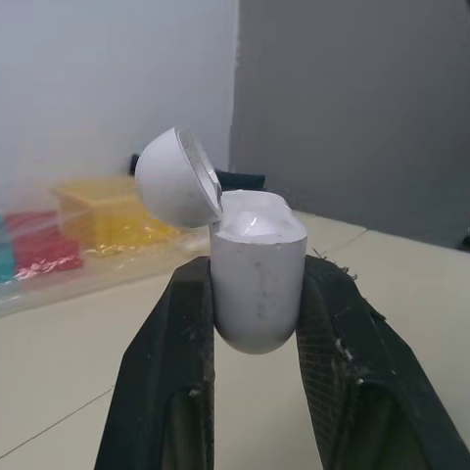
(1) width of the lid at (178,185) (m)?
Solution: 0.016 m, roughly.
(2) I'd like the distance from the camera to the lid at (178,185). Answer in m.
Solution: 0.074 m from the camera.
